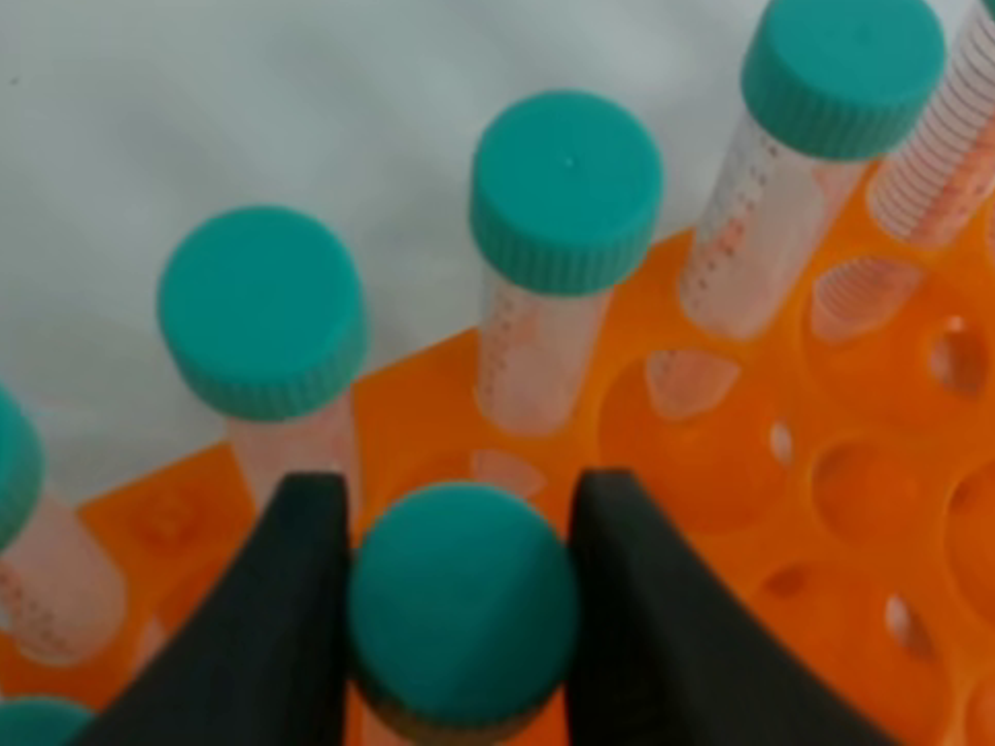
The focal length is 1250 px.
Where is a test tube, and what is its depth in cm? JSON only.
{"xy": [462, 598], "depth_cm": 10.5}
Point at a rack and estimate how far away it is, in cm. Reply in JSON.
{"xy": [911, 522], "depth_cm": 18.7}
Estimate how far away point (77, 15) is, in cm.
30.5
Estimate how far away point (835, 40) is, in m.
0.144
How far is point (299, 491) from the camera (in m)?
0.115
